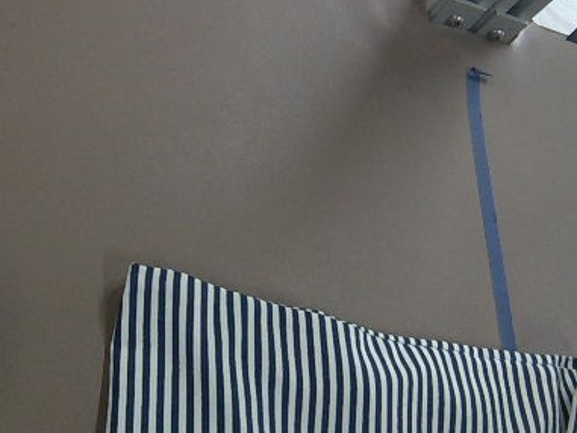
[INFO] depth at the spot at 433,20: 46.8 centimetres
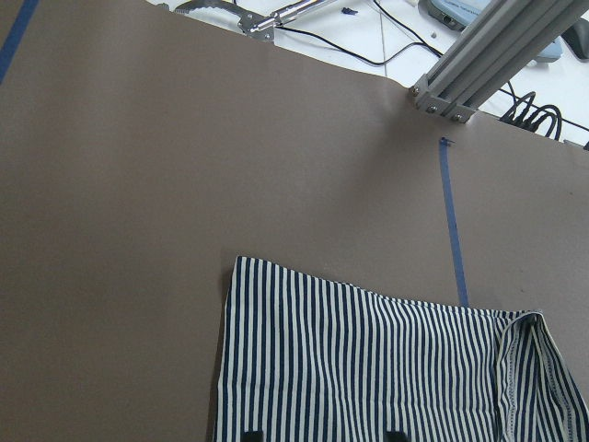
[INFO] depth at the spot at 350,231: 36.8 centimetres
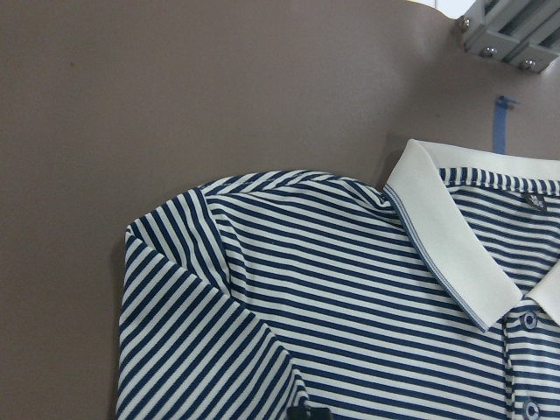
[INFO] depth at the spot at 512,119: 29.3 centimetres
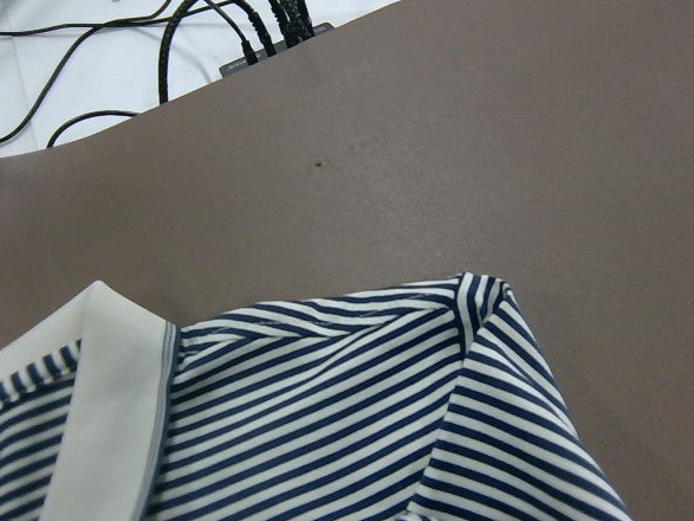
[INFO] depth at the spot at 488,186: 24.2 centimetres
